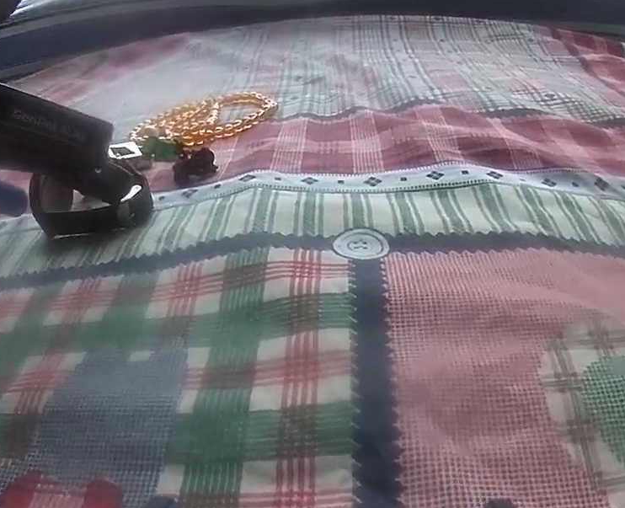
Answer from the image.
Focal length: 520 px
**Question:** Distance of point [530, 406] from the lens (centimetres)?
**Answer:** 14.5 centimetres

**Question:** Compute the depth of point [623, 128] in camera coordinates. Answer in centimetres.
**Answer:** 33.7 centimetres

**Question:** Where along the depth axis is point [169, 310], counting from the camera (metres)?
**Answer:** 0.200 metres

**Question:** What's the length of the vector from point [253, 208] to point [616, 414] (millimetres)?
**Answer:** 181 millimetres

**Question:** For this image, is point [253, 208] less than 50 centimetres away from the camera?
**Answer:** Yes

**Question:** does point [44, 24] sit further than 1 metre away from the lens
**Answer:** No

